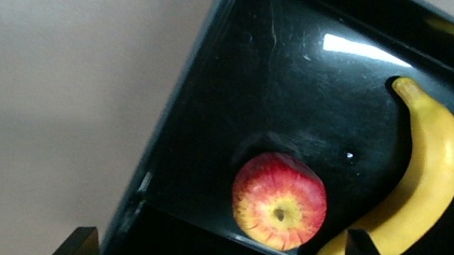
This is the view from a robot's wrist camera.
[request] Suppose the banana at (421, 197) were carried across to the other side of the gripper. Would the gripper then be to the left of it, as the camera sees it?
[reply] no
[request] Suppose the apple at (279, 196) leans over sideways onto the banana at (421, 197). Which side of the apple at (279, 196) should be propped, right or left, camera's view?
[reply] right
